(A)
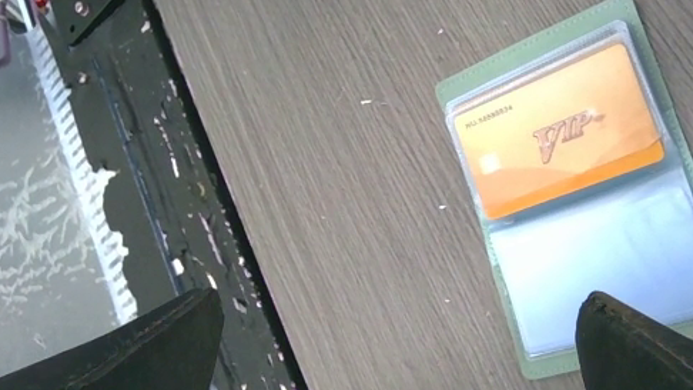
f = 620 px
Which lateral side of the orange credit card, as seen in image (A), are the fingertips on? left
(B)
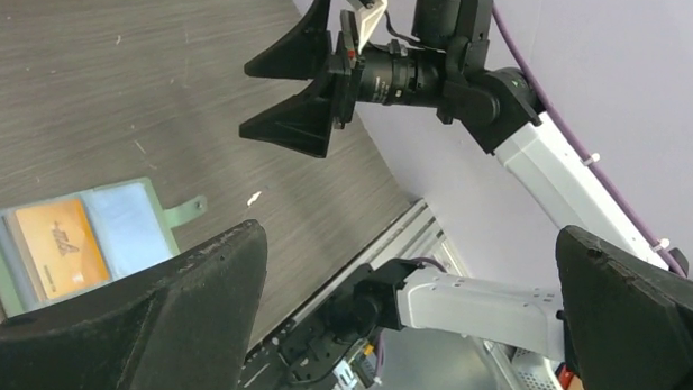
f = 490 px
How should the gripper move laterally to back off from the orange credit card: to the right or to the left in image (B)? right
